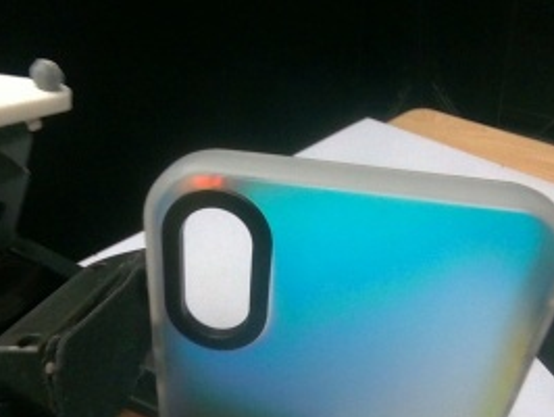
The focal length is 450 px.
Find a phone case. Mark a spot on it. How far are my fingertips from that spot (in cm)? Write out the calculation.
Where the fingertips would meet: at (330, 275), depth ≈ 11.2 cm
Phone case: at (348, 390), depth ≈ 8.3 cm
Ahead = object depth - fingertip depth = 8.3 - 11.2 = -2.9 cm
Right of the fingertips ≈ 0.1 cm
Down from the fingertips ≈ 2.0 cm
Total distance = sqrt(ahead^2 + right^2 + down^2) = sqrt((-2.9)^2 + 0.1^2 + 2.0^2) = 3.5 cm
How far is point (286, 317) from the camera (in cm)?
7.8
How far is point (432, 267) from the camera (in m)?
0.07
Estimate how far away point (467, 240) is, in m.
0.07
